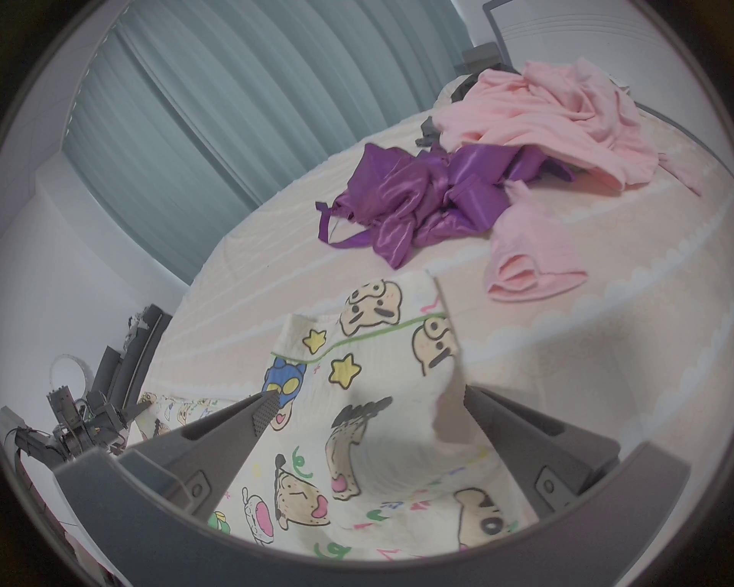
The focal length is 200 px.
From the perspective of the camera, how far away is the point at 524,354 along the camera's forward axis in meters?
0.090

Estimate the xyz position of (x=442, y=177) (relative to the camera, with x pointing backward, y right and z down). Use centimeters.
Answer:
(-14.6, 6.4, -9.9)

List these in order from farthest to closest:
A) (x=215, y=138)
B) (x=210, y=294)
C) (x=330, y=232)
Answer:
(x=215, y=138) > (x=210, y=294) > (x=330, y=232)

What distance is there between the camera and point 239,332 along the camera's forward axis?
0.256 m

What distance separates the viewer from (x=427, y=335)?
117 mm

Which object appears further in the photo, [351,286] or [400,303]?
[351,286]

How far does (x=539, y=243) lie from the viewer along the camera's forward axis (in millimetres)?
102

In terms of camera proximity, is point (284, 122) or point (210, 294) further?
point (284, 122)

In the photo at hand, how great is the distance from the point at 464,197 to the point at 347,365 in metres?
0.150

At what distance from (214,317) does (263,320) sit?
219 mm

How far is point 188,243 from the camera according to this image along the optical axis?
1412mm

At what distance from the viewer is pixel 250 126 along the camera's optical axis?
0.866m

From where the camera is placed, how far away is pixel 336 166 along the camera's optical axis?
59.6cm

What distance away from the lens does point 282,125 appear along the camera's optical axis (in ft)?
2.951

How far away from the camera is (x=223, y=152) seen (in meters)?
0.951

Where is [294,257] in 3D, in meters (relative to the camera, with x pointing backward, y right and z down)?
(-0.301, -0.114, -0.057)

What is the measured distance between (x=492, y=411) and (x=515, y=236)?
11.0cm

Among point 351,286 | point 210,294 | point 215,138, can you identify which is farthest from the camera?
point 215,138

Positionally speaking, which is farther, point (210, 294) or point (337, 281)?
point (210, 294)

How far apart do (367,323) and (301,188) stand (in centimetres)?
68.6

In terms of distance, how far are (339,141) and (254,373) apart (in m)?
1.295

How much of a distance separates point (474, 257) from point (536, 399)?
10.8cm

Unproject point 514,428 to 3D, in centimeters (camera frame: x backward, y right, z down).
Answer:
(-4.9, 5.0, 4.6)
